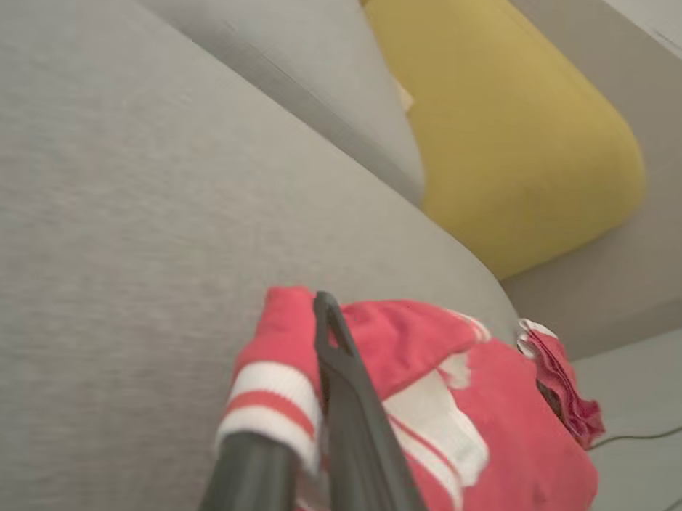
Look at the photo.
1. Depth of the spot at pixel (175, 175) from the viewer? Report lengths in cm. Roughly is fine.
17 centimetres
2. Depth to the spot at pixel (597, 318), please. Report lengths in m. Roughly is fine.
0.78 metres
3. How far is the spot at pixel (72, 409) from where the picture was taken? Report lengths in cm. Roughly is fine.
10 centimetres
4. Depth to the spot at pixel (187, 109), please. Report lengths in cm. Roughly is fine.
21 centimetres
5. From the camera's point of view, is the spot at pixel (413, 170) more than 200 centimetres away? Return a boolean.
false
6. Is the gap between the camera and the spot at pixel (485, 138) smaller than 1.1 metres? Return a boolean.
true
